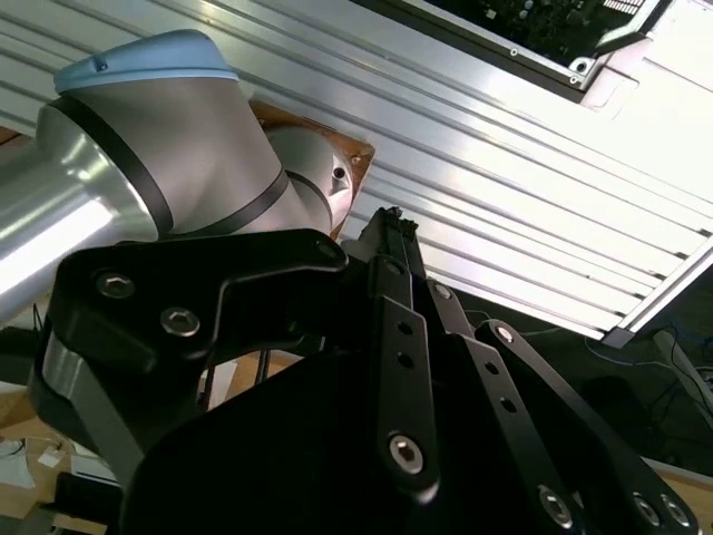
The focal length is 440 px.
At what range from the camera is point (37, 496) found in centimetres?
144.5

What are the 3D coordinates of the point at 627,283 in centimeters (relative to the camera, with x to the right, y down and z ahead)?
(39.9, 2.9, 63.9)

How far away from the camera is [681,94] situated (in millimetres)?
483

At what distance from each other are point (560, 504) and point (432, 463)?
0.021 meters

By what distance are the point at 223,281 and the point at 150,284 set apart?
0.014 metres

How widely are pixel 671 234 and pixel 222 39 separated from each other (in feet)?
2.023

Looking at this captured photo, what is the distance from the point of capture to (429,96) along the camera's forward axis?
501 mm

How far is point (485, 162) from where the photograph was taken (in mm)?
543

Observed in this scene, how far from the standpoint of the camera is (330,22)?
0.462 meters

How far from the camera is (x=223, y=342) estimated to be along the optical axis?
3.86 inches

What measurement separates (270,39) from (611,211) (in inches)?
18.54

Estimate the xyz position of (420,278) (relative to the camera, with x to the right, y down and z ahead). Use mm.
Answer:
(20, 4, 132)

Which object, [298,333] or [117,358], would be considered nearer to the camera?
[117,358]

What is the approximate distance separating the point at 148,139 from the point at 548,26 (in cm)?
38.7

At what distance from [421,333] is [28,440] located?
154.0 cm

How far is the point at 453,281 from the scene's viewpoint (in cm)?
65.6

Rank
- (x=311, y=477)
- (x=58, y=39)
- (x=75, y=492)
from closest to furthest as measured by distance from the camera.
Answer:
1. (x=311, y=477)
2. (x=58, y=39)
3. (x=75, y=492)

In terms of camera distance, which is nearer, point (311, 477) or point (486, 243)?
point (311, 477)

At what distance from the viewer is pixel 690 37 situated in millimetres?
450

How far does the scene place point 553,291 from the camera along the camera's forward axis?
656mm

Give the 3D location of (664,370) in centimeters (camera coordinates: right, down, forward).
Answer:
(135.4, 46.7, 190.9)

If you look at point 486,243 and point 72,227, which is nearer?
point 72,227

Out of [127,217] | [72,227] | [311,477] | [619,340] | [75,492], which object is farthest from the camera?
[75,492]
